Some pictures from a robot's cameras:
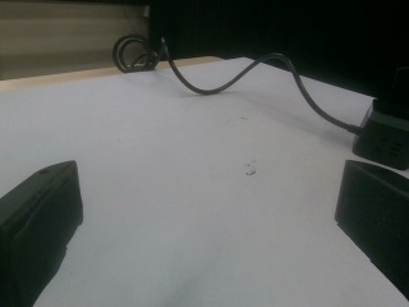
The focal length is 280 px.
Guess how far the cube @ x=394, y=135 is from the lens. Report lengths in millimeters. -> Around 313mm.
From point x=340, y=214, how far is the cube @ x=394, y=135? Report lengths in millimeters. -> Around 275mm.
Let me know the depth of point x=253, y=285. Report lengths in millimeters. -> Around 172mm.
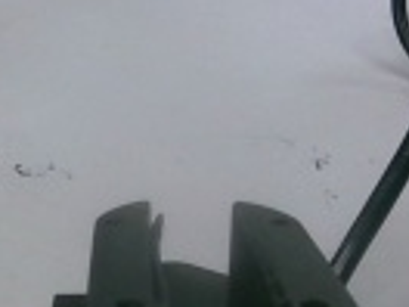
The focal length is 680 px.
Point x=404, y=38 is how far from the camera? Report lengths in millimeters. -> Around 353mm.
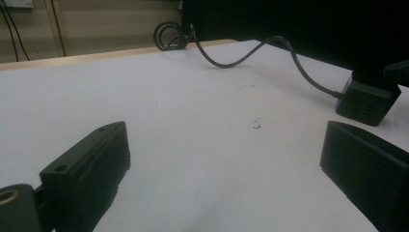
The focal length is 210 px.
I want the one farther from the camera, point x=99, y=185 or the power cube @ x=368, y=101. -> The power cube @ x=368, y=101.
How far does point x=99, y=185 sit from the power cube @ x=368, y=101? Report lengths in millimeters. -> Around 347mm.
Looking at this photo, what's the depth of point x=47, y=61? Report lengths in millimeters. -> Around 401mm.
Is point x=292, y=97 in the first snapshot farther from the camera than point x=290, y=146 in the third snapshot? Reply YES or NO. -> YES.
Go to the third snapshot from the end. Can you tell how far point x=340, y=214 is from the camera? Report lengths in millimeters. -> Around 92mm.
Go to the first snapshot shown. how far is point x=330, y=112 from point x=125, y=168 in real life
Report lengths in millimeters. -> Around 348mm.
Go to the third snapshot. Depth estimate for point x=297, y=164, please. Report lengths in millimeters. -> Around 220mm.
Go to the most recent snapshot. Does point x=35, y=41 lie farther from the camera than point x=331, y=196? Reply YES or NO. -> YES.
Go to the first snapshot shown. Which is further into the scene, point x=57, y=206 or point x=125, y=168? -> Point x=125, y=168.
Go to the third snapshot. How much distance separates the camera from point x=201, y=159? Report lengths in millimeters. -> Around 209mm.
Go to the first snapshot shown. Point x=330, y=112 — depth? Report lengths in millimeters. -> Around 455mm.
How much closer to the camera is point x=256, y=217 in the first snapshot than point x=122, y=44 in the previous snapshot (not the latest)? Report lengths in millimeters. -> 189mm.
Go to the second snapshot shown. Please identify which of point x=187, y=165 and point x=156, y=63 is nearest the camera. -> Point x=187, y=165.
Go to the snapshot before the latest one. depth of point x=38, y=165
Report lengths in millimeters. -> Around 300mm.
